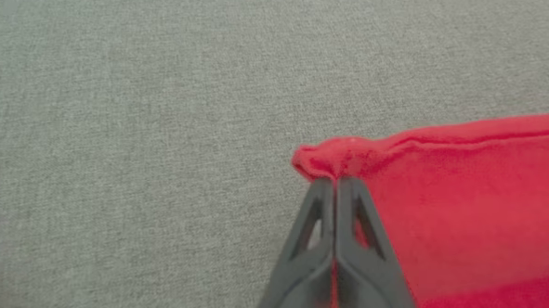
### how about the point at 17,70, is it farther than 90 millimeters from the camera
Yes.

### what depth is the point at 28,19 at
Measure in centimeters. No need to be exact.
25

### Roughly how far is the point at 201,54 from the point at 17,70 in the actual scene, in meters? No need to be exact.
0.08

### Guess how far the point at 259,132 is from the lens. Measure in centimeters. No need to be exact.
20

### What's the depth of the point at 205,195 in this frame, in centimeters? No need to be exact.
18

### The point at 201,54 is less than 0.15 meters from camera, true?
No.

